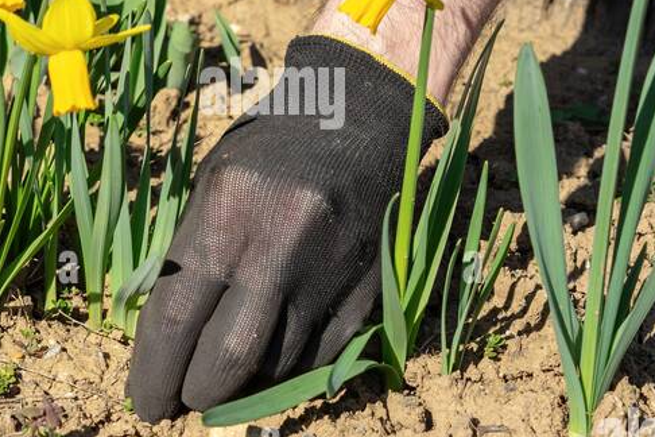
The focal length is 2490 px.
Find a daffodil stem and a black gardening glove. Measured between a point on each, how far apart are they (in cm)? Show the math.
Daffodil stem: at (612, 194), depth ≈ 80.3 cm
Black gardening glove: at (278, 236), depth ≈ 82.7 cm
Gap in the image plane ≈ 10.9 cm
Depth gap = 82.7 - 80.3 = 2.4 cm
Distance = √(gap in the image plane² + depth gap²) = √(10.9² + 2.4²) = 11.2 cm
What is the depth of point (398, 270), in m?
0.839
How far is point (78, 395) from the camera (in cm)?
85.6
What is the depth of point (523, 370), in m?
0.880
